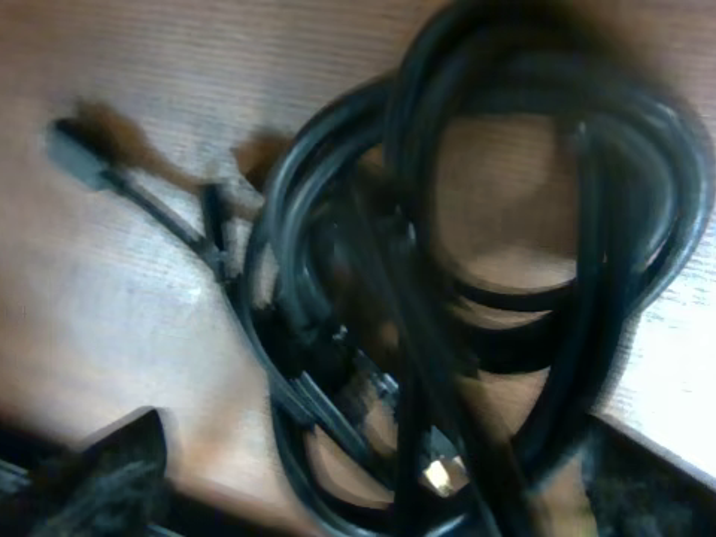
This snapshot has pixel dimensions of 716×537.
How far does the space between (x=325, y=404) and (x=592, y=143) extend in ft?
0.310

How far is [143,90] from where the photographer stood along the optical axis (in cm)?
14.5

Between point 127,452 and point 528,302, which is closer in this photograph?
point 127,452

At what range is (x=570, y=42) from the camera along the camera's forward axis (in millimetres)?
94

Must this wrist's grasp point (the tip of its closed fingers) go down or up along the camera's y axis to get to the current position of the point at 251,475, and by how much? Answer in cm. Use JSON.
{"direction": "down", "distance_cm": 6.5}

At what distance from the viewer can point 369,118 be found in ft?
0.338

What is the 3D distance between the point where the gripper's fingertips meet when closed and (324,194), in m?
0.055

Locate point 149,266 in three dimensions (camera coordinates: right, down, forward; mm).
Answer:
(-78, -1, 184)

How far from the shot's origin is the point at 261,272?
0.484ft

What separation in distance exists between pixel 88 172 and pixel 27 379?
171 millimetres

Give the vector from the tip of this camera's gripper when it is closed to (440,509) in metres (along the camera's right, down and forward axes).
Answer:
(0.013, 0.014, 0.002)

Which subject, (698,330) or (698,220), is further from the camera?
(698,330)

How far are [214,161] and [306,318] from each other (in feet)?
0.187

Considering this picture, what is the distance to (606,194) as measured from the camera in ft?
0.321

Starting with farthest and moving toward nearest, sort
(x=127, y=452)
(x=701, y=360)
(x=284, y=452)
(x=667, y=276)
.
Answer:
(x=284, y=452), (x=701, y=360), (x=667, y=276), (x=127, y=452)

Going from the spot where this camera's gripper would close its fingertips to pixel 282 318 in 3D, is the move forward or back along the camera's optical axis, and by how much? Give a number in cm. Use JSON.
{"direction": "forward", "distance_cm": 4.1}

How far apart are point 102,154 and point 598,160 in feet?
0.477

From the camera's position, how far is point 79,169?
6.32 inches

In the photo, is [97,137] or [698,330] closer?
[698,330]

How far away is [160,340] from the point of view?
0.206m

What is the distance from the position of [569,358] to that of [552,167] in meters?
0.045

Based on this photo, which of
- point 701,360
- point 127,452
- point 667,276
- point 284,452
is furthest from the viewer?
point 284,452

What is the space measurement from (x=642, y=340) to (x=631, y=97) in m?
0.069

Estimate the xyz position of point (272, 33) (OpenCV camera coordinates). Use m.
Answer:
(-0.021, -0.059, 0.122)

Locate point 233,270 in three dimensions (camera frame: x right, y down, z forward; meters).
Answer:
(-0.041, 0.001, 0.160)

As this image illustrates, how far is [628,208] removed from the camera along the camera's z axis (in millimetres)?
97

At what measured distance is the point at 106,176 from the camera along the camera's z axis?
0.520ft
